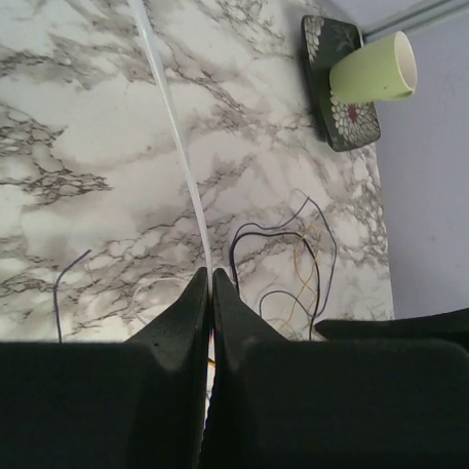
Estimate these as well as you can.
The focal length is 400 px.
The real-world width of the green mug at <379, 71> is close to 3 inches.
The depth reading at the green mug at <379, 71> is 21 inches.
